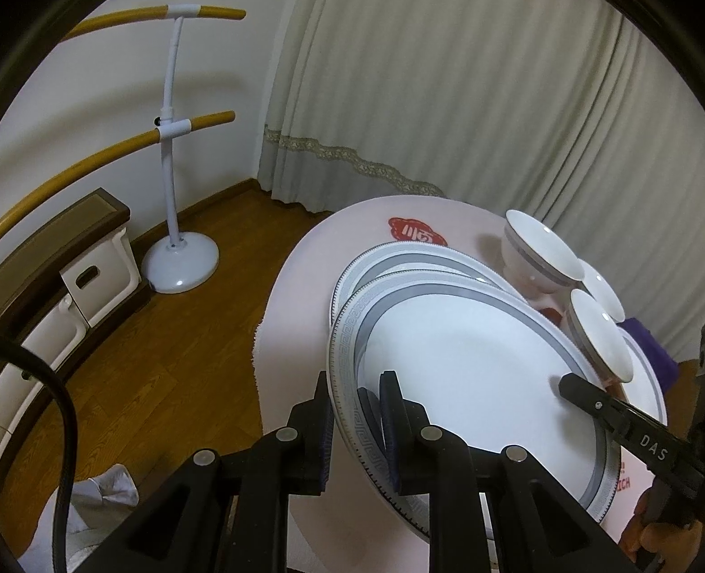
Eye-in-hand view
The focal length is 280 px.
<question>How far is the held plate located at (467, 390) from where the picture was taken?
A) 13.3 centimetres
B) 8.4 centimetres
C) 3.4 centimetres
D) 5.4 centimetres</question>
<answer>A</answer>
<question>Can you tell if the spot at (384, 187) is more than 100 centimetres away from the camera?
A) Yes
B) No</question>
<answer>A</answer>
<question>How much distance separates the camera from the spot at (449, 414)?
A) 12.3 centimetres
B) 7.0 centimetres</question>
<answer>A</answer>
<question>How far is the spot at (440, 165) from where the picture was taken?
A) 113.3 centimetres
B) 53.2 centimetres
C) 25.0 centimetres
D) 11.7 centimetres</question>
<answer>A</answer>
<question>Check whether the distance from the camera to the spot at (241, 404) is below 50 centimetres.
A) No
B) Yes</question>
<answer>A</answer>
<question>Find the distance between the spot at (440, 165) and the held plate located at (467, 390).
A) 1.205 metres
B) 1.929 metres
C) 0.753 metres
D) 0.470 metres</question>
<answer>A</answer>
